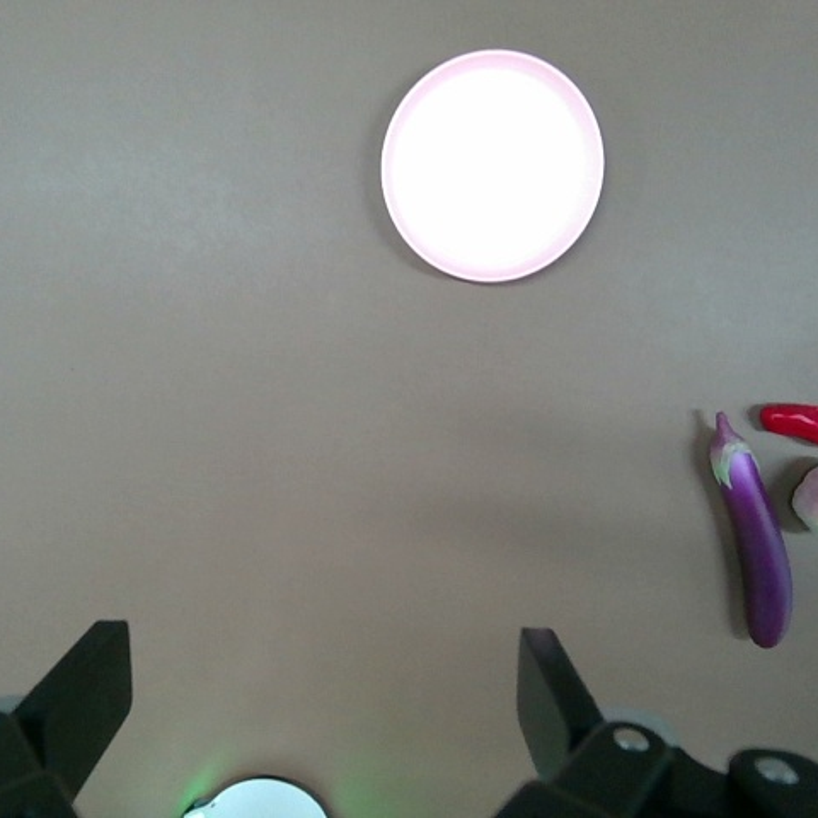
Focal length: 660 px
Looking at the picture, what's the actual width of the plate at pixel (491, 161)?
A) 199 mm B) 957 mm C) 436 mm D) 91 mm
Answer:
A) 199 mm
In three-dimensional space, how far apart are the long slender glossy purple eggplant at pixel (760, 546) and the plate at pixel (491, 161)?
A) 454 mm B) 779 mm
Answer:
A) 454 mm
